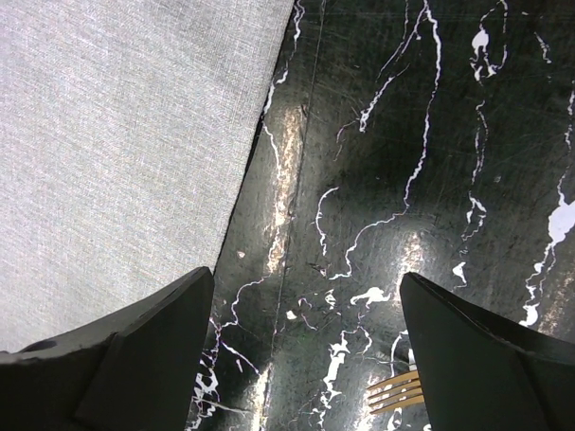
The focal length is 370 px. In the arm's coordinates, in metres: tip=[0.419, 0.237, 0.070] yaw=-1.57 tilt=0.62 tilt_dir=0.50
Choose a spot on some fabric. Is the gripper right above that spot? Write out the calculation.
Fabric: at (134, 98)
Going straight down, the gripper lands at: (338, 233)
Gap right in the image ≈ -0.121 m
Gap up in the image ≈ 0.071 m
Image right, in the arm's axes = (cos(yaw), sin(yaw)) = (cos(-1.57), sin(-1.57)) = (0.001, -1.000)
Image up, in the arm's axes = (-sin(yaw), cos(yaw)) = (1.000, 0.001)
Move = gap right × image right + gap up × image up = -0.121 × (0.001, -1.000) + 0.071 × (1.000, 0.001) = (0.071, 0.121) m
Target = tip + move = (0.419, 0.237) + (0.071, 0.121) = (0.490, 0.358) m
Length of the move = √(0.071² + 0.121²) = 0.140 m
Lined up (within 0.02 m)? 0.140 ≥ 0.02, so no
